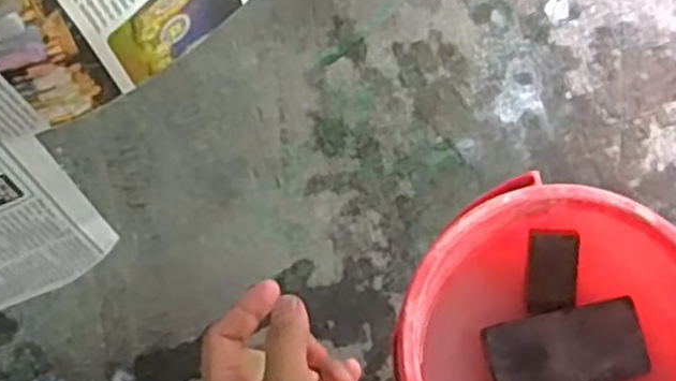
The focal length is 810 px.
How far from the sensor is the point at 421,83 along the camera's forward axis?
36.01 inches

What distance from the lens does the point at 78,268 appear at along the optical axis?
0.53 meters

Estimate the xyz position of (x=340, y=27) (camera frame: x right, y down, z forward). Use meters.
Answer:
(0.006, -0.184, 0.952)

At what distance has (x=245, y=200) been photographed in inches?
34.55

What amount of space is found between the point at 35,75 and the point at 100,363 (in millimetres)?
534

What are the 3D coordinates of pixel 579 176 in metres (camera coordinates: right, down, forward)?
(0.266, -0.016, 0.872)

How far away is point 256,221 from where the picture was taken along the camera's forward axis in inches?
34.20

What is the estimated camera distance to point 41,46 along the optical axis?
0.34 m

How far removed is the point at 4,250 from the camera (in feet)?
1.56

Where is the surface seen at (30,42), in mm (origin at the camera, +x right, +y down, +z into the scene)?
(-118, -56, 337)

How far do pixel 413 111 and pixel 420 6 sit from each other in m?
0.13

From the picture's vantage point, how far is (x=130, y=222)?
0.88m

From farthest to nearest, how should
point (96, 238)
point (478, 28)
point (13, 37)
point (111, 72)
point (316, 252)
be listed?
point (478, 28)
point (316, 252)
point (96, 238)
point (111, 72)
point (13, 37)

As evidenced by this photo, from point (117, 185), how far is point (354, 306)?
0.29 metres

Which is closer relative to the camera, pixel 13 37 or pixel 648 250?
pixel 13 37

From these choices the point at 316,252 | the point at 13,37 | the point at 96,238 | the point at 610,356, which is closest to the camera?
the point at 13,37

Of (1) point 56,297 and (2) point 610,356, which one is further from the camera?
(1) point 56,297

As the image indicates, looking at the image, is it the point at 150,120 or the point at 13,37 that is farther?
the point at 150,120

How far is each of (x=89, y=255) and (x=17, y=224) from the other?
0.07 metres

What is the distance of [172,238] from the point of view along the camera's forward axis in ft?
2.84

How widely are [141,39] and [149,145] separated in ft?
1.78

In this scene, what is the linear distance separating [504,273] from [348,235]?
0.744 ft

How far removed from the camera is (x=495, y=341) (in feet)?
2.08
